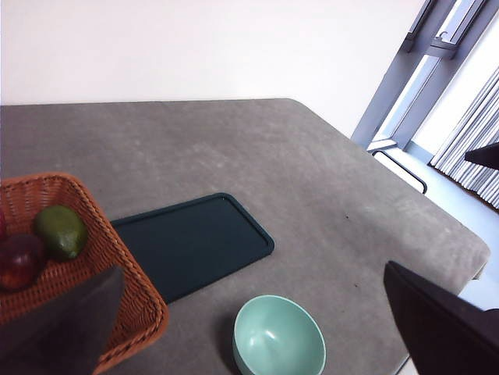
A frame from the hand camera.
Lengthwise, the green fruit located at <61, 230> comes in at around 0.073 metres.
From the viewpoint of this photo, the red apple located at <23, 259> is 0.394 metres away.
Between the green fruit located at <61, 230> and the brown wicker basket located at <143, 314>, the distance is 0.149 metres.
